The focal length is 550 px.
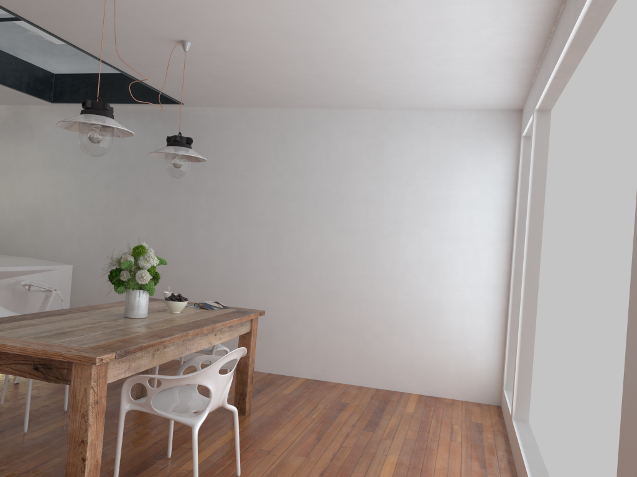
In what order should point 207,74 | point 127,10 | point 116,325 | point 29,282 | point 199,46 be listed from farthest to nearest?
point 29,282 → point 207,74 → point 199,46 → point 127,10 → point 116,325

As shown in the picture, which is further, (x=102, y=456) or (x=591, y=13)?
(x=102, y=456)

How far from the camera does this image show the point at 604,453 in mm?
5167

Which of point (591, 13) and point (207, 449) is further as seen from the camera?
point (207, 449)

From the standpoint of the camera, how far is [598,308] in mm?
5647

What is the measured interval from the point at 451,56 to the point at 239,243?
269 centimetres

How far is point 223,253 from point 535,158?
2.97 metres

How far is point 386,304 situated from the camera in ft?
16.1

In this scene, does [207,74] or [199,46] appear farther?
[207,74]

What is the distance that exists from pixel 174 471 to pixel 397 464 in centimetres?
126

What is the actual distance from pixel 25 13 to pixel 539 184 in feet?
11.2

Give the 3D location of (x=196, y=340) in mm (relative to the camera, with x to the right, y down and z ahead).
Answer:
(-687, 575, 3100)

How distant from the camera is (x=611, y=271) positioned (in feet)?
18.5

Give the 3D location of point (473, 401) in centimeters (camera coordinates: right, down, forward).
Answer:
(132, 139, 470)

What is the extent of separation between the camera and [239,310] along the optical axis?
3.92 m

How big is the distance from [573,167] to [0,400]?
18.6 ft

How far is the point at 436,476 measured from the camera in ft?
10.1

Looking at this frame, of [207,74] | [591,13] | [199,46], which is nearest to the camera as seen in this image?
[591,13]

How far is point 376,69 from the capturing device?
12.8ft

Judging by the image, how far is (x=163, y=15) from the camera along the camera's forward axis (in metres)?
3.20

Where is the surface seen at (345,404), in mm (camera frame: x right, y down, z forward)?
(214, 1309, 4357)

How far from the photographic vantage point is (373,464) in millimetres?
3185

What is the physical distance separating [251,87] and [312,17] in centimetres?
161
